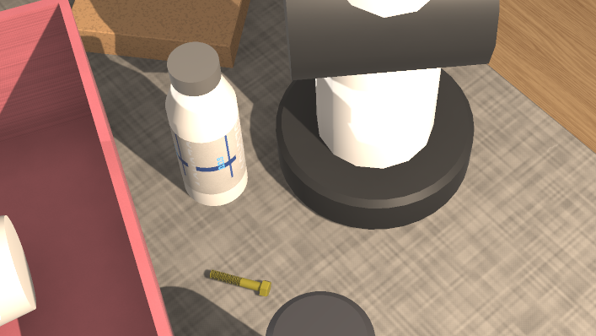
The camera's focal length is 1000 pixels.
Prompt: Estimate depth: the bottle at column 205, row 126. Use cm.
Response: 59.5 cm

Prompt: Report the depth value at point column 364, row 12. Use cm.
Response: 50.7 cm

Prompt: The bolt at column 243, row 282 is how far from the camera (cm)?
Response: 63.0 cm

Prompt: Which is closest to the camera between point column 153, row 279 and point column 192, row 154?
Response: point column 153, row 279

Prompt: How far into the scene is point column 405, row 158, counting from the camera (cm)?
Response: 63.9 cm

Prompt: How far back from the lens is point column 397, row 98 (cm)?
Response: 58.0 cm

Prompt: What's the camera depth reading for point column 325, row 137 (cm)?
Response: 64.5 cm

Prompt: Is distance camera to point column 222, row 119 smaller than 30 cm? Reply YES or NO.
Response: NO

